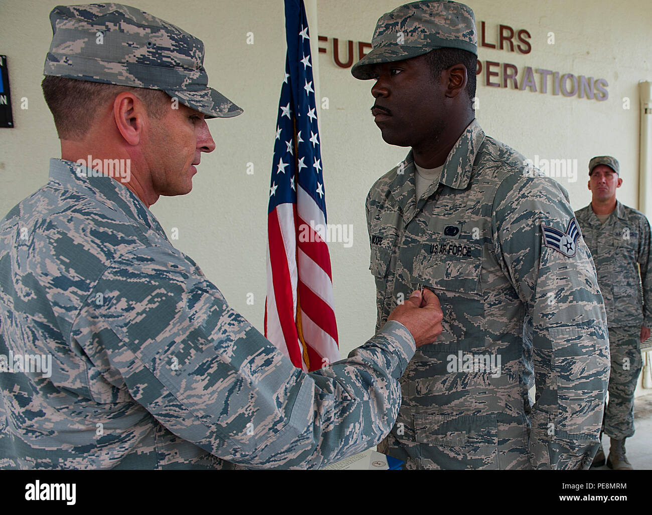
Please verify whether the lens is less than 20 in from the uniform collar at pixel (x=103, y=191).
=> No.
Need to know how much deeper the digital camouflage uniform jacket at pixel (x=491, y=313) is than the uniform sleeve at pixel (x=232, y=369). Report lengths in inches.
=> 14.7 in.
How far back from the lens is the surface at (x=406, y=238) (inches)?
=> 59.9 in.
